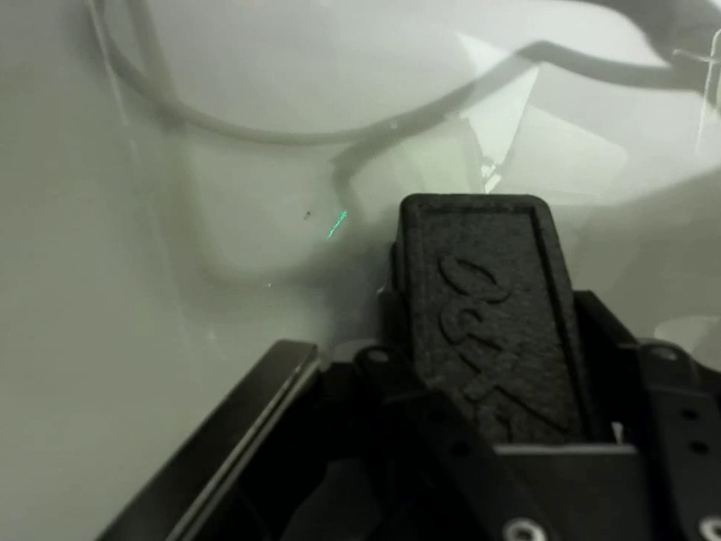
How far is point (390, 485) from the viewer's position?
0.106 meters

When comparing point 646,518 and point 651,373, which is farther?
point 651,373

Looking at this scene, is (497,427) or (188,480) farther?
(497,427)

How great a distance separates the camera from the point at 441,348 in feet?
0.464

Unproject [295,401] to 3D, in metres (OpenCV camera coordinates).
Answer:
(-0.013, 0.026, 0.109)

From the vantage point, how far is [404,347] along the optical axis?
0.471 ft

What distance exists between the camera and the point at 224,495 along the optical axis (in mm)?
84

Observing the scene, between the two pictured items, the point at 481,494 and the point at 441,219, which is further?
the point at 441,219

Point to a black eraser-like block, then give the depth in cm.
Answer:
[484, 300], 15.1 cm

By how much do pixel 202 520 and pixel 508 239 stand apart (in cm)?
11.9

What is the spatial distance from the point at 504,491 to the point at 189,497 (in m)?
0.046

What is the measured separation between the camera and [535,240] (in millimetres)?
167

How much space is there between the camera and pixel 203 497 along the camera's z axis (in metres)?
0.083

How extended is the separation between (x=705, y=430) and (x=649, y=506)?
1.8cm

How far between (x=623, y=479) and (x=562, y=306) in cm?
6.8

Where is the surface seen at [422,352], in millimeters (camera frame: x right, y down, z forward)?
(16, 21, 139)

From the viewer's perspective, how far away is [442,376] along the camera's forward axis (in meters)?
0.136

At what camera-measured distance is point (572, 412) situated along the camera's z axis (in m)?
0.131
